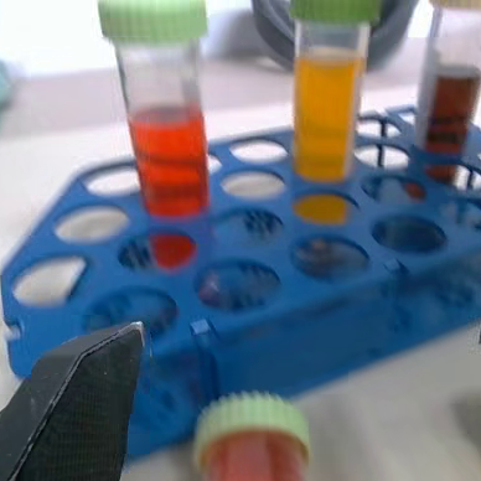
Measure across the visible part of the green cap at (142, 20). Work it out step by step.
Actual size ≈ 3.3 cm
Opposite edges: (101, 20), (206, 20)
Size in pixels = 206 - 101 = 105 px
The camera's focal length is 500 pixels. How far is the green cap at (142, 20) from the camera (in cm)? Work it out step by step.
Depth = focal length * actual size / size in pixels = 500 * 3.3 / 105 = 15.7 cm
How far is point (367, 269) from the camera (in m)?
0.17
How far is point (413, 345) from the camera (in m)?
0.20
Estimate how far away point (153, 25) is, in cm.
15.1
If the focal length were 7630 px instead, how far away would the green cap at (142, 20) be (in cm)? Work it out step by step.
Depth = focal length * actual size / size in pixels = 7630 * 3.3 / 105 = 239.8 cm
